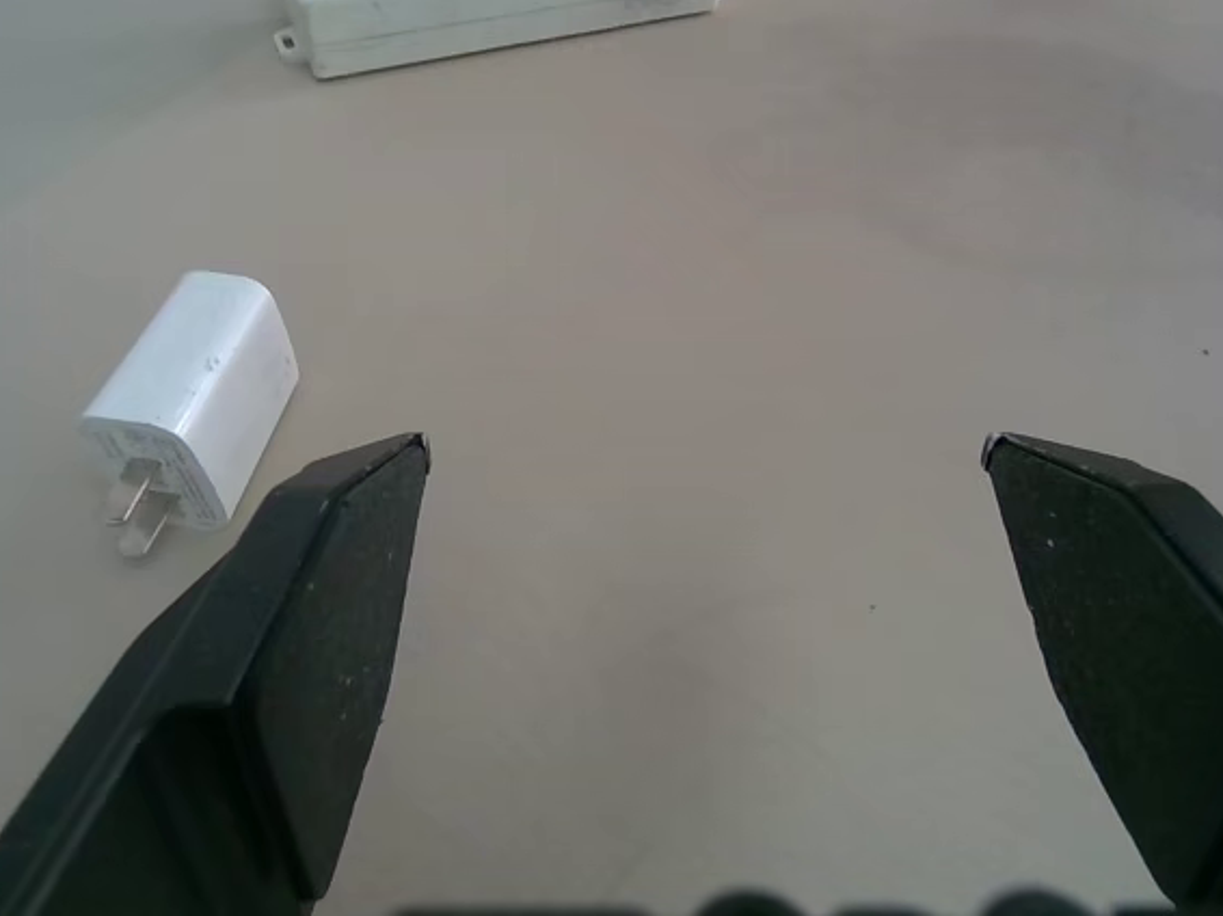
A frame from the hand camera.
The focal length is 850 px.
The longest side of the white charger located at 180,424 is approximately 6.2 cm.
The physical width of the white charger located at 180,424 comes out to 3.3 cm.
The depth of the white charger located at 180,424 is 16.0 cm.
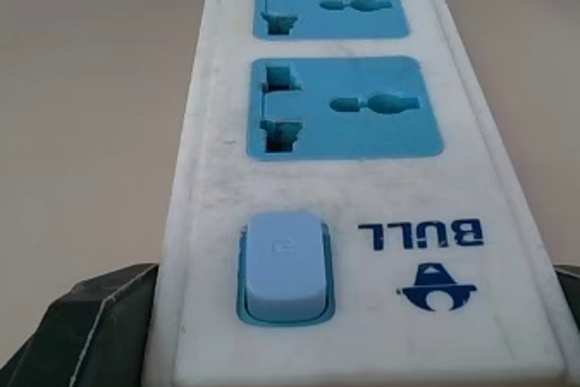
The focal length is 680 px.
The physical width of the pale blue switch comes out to 1.0 cm.
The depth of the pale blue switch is 8.2 cm.
